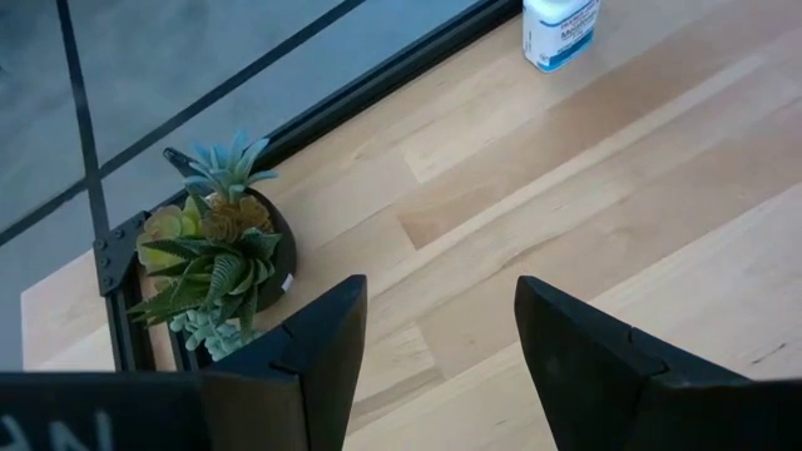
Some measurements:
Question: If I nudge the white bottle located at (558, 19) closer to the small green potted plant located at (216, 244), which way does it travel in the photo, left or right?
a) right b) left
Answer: b

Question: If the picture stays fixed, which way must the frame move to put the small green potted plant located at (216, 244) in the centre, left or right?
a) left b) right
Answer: a

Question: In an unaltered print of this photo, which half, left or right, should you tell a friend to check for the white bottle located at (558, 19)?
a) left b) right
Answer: b

